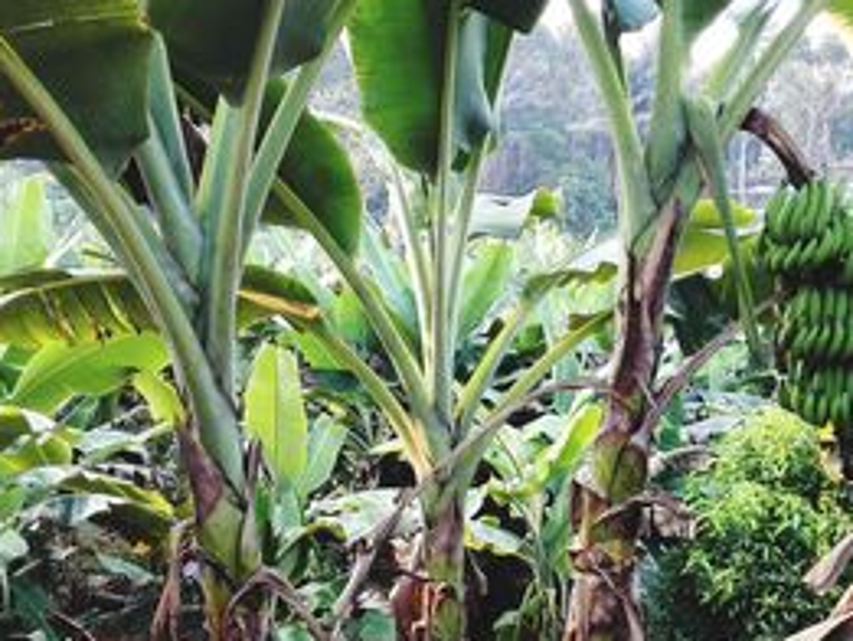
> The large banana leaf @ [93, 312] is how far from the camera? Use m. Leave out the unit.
4.90
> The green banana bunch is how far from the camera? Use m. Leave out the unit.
3.88
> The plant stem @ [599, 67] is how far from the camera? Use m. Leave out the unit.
4.22
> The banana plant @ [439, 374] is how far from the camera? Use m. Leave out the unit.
4.79
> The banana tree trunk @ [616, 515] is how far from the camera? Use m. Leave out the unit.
4.01
